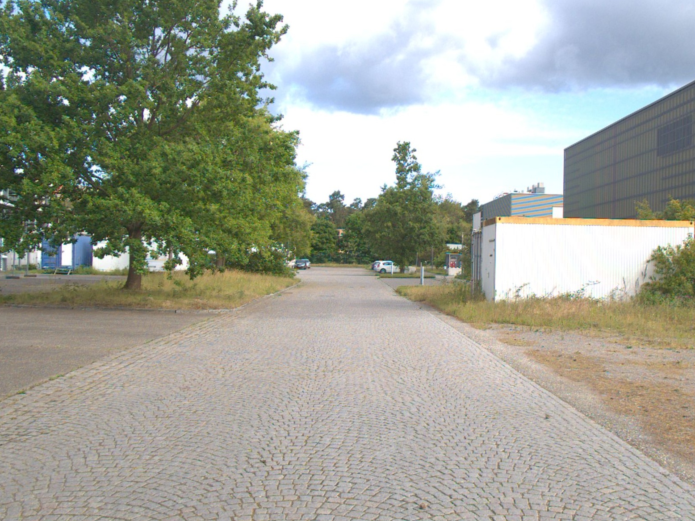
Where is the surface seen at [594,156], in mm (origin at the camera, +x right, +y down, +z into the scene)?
(17660, -7079, 50906)

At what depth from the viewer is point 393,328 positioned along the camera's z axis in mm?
16746

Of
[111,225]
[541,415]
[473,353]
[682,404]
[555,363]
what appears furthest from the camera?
[111,225]

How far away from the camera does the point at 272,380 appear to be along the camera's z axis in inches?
369

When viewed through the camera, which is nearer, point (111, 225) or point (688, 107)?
point (111, 225)

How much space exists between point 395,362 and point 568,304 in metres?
9.44

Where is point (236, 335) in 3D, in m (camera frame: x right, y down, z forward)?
(-2.33, 1.51, 15.35)

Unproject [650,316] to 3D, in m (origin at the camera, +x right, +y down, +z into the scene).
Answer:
(7.95, 1.40, 18.67)

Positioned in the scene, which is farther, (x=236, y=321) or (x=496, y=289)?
(x=496, y=289)

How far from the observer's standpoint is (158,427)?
680cm

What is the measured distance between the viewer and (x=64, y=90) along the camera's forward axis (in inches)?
905

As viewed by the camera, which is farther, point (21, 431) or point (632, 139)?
point (632, 139)

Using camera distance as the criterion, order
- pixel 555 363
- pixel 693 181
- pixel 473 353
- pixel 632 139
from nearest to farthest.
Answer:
pixel 555 363 → pixel 473 353 → pixel 693 181 → pixel 632 139

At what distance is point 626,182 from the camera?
45.0 m

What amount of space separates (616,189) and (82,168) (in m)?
35.9

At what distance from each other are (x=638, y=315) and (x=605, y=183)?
33958 mm

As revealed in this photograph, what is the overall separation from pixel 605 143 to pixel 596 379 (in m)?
42.7

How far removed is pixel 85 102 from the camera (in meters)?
20.2

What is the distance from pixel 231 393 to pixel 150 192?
14.9 meters

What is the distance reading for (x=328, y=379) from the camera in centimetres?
944

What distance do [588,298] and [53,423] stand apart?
56.5ft

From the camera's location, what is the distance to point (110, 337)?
1438cm

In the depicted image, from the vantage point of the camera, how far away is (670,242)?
851 inches
